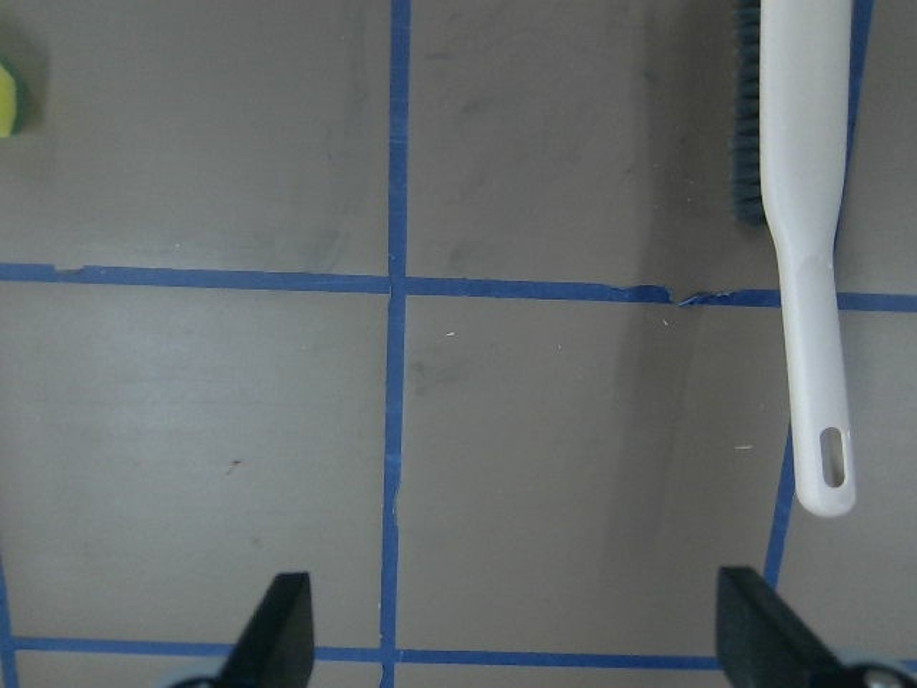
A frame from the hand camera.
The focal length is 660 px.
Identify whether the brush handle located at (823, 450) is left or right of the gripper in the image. right
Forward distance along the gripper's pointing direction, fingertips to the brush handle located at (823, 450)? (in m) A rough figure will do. 0.14
